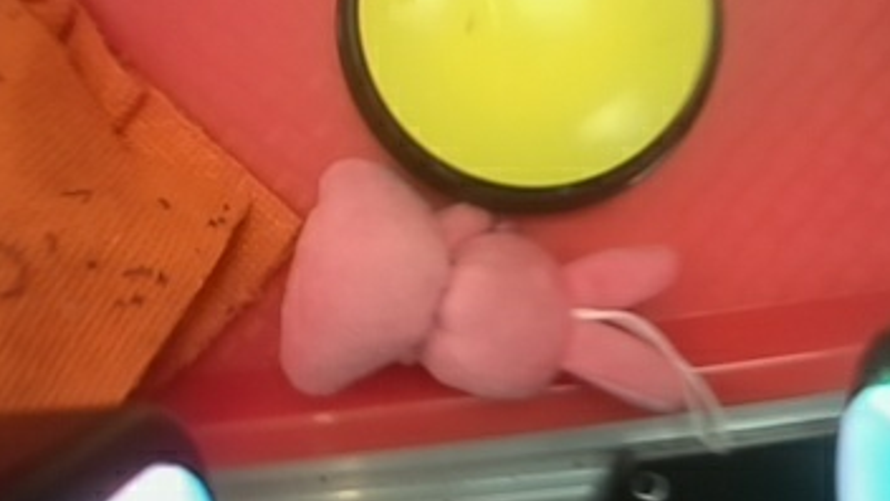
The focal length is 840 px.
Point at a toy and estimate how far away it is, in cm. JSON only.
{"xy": [398, 279], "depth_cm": 16.5}
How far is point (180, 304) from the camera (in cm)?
17.4
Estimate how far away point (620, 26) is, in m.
0.165
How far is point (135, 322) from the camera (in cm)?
16.9
